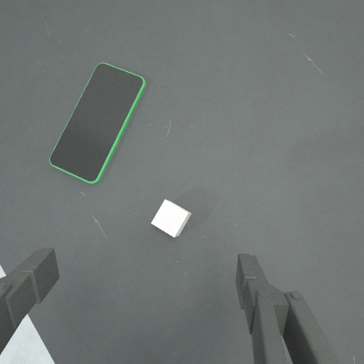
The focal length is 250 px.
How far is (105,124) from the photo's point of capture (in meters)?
0.325

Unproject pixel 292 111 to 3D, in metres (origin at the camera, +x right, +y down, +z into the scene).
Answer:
(0.135, -0.086, 0.297)

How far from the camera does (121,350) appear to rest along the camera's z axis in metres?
0.291

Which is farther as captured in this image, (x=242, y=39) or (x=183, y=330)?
(x=242, y=39)

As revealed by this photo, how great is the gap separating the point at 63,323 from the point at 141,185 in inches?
7.31

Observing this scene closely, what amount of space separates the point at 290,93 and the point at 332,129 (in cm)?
6.6

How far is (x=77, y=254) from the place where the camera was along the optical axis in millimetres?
315

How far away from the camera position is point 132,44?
1.130 ft

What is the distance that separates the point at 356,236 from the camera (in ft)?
0.874

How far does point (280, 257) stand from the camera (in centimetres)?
27.7

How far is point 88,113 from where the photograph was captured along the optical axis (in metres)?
0.331

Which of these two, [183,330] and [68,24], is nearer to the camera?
[183,330]

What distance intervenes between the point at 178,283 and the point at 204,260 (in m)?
0.040

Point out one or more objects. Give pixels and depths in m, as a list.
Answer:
- phone (98, 122): 0.327 m
- block (171, 219): 0.273 m

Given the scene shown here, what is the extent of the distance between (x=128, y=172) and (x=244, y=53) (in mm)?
213

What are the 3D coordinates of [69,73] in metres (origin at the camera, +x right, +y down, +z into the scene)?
(-0.153, -0.148, 0.353)

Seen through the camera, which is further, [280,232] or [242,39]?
[242,39]

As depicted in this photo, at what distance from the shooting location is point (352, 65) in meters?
0.293
